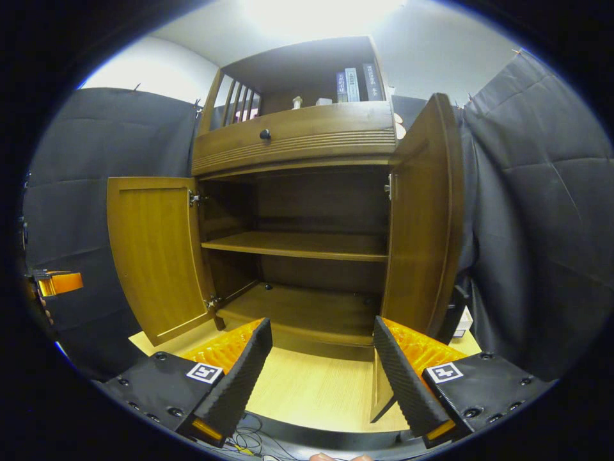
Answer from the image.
Tell me whether the spot at (448, 141) is closer to the camera than the spot at (350, 209).
(A) Yes (B) No
Answer:
A
I want the one farther from the camera, the spot at (434, 151) or the spot at (341, 239).
(A) the spot at (434, 151) (B) the spot at (341, 239)
Answer:
B
depth of the spot at (444, 267)
(A) 7.4 cm (B) 11.1 cm
Answer:
B
From the camera's viewpoint, is the spot at (499, 226) closer in than the spot at (180, 308)?
(A) Yes (B) No
Answer:
B
